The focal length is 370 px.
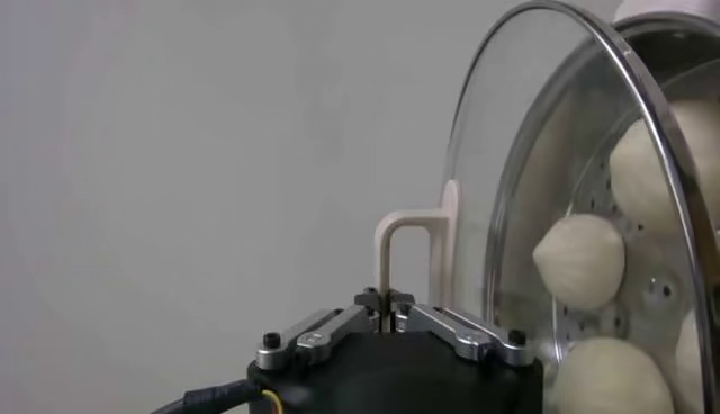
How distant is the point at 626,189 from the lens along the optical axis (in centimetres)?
24.2

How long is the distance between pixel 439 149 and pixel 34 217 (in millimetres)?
666

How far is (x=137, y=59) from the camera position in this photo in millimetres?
589

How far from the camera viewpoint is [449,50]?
569mm

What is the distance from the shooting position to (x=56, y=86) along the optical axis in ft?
1.952

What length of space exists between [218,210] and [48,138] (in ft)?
0.993

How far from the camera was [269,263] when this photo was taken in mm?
597

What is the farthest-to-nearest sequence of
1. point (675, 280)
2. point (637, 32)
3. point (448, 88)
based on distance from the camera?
point (448, 88) → point (675, 280) → point (637, 32)

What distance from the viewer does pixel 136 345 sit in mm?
609

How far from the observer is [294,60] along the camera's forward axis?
0.578m

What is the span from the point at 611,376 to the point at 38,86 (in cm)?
83.6

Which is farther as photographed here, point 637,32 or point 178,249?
point 178,249

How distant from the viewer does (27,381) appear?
0.614 m

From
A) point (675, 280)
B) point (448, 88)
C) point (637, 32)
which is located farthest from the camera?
point (448, 88)

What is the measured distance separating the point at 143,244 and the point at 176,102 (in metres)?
0.235

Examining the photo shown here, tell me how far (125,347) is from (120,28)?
0.516 m

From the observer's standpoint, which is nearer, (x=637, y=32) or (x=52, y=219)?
(x=637, y=32)

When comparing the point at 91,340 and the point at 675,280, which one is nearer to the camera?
the point at 675,280

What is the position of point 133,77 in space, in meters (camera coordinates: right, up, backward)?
(-0.364, 0.218, -0.590)

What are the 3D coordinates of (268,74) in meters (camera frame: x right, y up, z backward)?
(-0.144, 0.217, -0.581)

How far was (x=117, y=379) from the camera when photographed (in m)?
0.612

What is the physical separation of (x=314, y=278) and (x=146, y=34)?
0.472 meters

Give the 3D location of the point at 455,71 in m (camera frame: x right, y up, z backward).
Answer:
(0.146, 0.218, -0.570)
